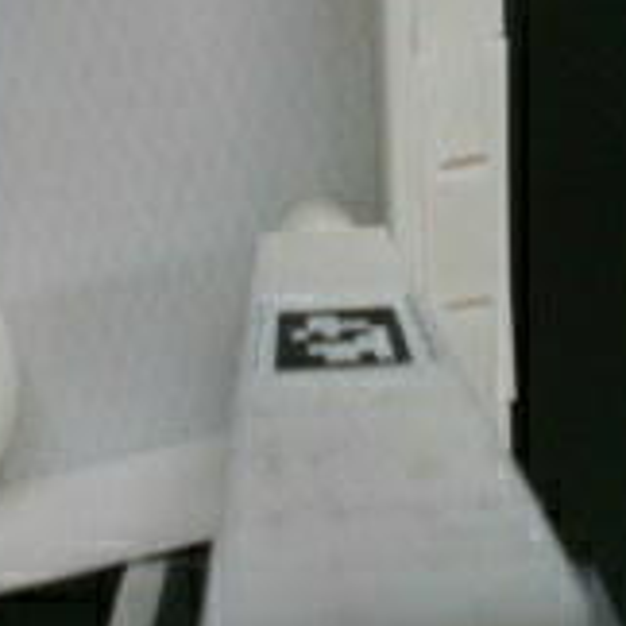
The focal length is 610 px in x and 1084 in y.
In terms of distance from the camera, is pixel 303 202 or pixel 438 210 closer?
pixel 438 210

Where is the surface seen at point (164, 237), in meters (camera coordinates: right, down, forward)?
(-0.042, -0.012, 0.171)

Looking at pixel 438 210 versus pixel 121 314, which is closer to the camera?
pixel 438 210

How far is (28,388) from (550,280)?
0.15 metres

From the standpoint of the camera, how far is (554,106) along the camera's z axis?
0.17 metres

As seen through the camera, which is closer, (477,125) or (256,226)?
(477,125)

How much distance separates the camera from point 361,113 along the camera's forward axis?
6.57 inches

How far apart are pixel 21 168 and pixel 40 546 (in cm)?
5.7

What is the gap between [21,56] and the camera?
16.2 centimetres

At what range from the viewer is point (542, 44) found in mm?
168

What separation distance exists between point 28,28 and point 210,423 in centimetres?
7.7

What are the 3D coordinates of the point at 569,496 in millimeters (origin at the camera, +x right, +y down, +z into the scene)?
(79, 32, 188)

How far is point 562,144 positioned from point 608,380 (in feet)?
0.14

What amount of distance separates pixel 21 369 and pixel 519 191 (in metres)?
0.14

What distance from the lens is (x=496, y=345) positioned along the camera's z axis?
0.497 feet

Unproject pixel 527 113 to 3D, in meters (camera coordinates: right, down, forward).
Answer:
(0.060, -0.032, 0.171)

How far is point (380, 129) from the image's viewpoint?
15.7 cm

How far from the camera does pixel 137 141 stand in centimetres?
16.7

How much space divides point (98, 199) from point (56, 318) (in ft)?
0.08

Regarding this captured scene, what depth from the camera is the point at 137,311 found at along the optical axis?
0.568 ft

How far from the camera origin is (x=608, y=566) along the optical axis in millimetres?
191
